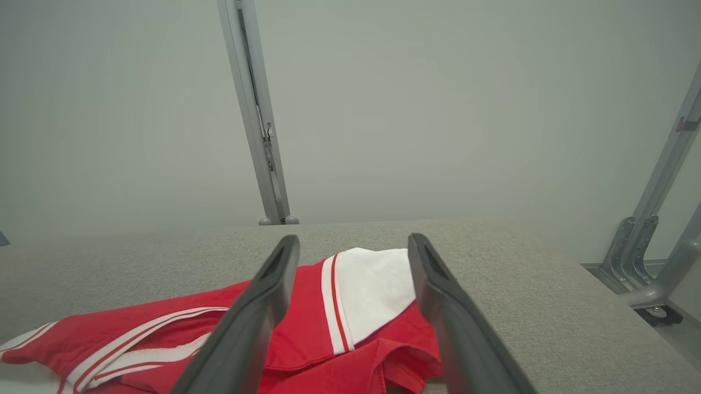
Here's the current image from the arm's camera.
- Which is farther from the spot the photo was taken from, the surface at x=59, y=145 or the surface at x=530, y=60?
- the surface at x=59, y=145
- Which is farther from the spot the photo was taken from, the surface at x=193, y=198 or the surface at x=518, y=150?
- the surface at x=193, y=198
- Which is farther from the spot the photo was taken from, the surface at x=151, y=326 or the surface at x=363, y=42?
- the surface at x=363, y=42
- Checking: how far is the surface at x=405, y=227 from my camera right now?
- approx. 46.1 cm
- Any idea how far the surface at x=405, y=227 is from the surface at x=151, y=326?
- approx. 36.2 cm
